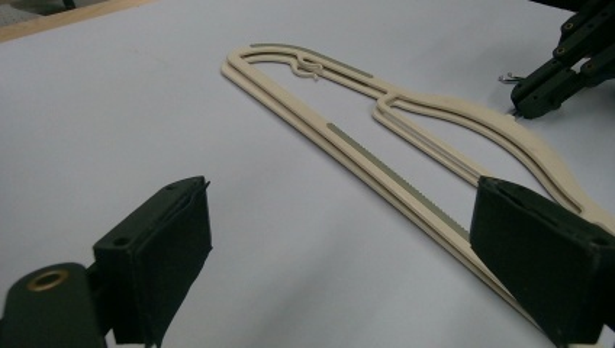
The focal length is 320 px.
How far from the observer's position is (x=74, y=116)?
235 millimetres

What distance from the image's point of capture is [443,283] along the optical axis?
0.160 m

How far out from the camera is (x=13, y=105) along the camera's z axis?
0.242 metres

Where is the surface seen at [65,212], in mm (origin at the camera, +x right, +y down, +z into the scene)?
(-140, 22, 180)

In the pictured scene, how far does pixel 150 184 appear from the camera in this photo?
19.5cm

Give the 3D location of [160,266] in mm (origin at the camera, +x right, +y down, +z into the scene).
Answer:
(-33, 20, 69)

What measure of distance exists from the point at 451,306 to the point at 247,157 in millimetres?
148

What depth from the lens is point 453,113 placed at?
0.250 meters

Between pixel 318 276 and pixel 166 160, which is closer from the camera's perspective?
pixel 318 276

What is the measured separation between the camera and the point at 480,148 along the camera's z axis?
228 millimetres

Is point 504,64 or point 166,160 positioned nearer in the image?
point 166,160

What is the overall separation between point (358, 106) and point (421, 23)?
0.184 meters

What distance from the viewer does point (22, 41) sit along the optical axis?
12.02 inches

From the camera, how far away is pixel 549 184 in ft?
0.670

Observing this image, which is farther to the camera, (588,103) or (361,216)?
(588,103)

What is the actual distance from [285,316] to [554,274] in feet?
0.368

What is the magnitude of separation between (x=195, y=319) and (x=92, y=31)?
330 millimetres

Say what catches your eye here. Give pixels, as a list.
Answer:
- hangers (434,147)
